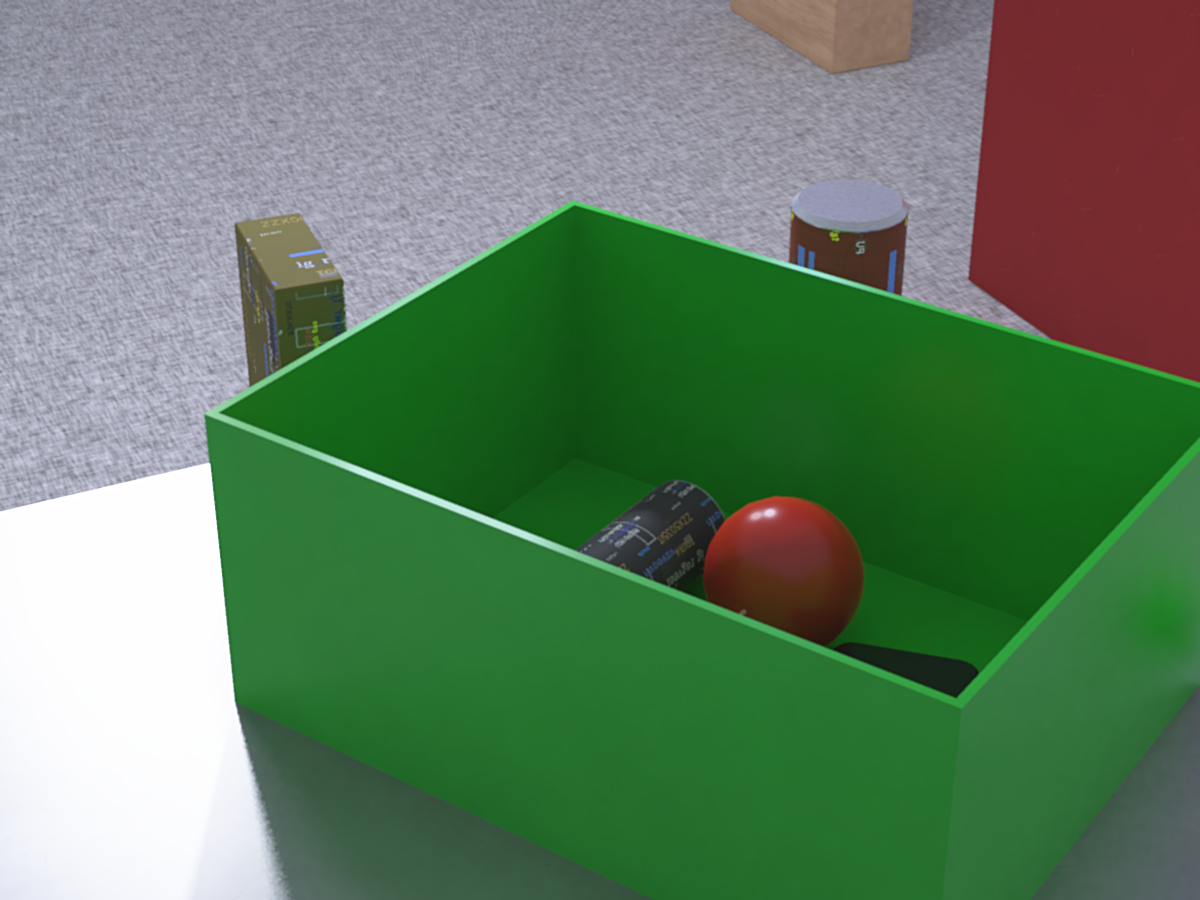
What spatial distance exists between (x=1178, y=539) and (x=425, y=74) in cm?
340.6

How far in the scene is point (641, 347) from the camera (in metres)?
1.28

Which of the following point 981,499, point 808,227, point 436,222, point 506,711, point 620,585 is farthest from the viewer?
point 436,222

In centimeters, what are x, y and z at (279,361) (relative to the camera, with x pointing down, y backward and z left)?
(-4.8, -120.7, 17.4)

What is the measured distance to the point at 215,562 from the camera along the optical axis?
1.25 meters

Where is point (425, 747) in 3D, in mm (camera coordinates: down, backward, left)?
(142, -1067, 84)

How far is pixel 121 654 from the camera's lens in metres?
1.18

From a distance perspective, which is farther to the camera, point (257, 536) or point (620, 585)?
point (257, 536)

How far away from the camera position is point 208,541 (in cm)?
127.4

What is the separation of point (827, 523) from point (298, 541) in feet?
0.90

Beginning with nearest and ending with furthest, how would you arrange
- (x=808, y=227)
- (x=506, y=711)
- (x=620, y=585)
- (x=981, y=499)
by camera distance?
(x=620, y=585)
(x=506, y=711)
(x=981, y=499)
(x=808, y=227)

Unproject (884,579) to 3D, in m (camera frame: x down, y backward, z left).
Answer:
(0.072, -1.235, -0.158)

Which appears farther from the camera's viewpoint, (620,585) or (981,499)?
(981,499)

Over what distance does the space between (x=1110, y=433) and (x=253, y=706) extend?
17.92 inches

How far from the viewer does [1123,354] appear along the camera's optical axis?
3.20 meters

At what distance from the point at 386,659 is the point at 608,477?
0.30m

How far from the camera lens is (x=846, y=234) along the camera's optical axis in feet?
4.55

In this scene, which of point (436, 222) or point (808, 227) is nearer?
point (808, 227)

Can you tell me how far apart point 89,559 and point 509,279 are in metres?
0.29

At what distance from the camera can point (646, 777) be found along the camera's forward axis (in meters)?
0.98

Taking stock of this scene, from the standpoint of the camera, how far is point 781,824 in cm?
94.6

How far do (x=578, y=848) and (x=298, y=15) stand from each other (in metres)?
3.77

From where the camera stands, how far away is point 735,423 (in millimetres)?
1262
